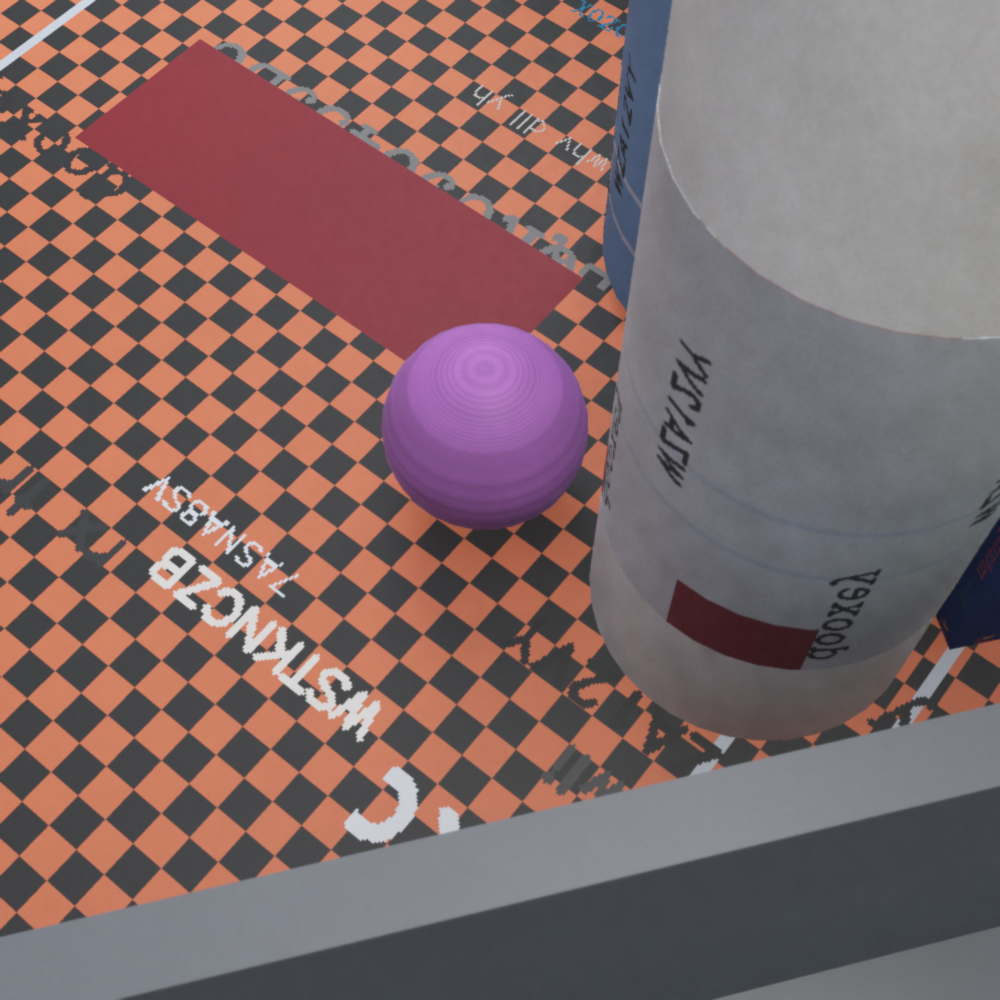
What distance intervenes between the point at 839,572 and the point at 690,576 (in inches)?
1.22

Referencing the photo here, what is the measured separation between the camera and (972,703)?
12.73 inches

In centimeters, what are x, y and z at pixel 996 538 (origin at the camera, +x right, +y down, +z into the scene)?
(10.1, 0.8, 29.5)

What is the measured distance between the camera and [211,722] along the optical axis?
0.319m

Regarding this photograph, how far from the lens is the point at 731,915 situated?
0.723 ft

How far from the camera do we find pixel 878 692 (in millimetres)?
316

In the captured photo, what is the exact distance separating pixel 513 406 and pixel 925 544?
9.9 centimetres

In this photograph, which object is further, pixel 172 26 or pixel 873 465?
pixel 172 26

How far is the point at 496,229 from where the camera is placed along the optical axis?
1.276ft

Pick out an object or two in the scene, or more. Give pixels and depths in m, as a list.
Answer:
- ball [485,426]: 0.306 m

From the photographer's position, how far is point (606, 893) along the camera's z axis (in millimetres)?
188

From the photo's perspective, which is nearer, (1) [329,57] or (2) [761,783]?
(2) [761,783]

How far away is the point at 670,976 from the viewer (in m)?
0.254

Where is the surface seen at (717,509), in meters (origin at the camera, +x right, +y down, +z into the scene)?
(0.037, 0.002, 0.244)

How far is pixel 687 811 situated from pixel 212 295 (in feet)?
0.766

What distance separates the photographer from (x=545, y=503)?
0.322m

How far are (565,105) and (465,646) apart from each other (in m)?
0.169
